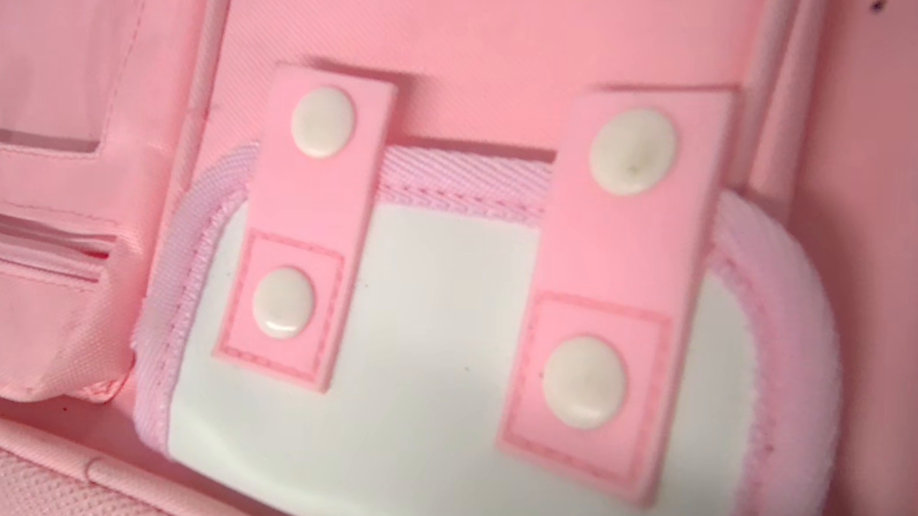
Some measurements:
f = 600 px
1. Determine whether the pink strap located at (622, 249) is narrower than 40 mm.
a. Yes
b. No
a
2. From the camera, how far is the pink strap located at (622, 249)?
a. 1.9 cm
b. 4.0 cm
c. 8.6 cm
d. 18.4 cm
c
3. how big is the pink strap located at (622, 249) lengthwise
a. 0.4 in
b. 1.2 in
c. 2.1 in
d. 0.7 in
c
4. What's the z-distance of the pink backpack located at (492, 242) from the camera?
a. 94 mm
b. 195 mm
a
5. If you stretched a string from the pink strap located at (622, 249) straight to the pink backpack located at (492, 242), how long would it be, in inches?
0.8 in
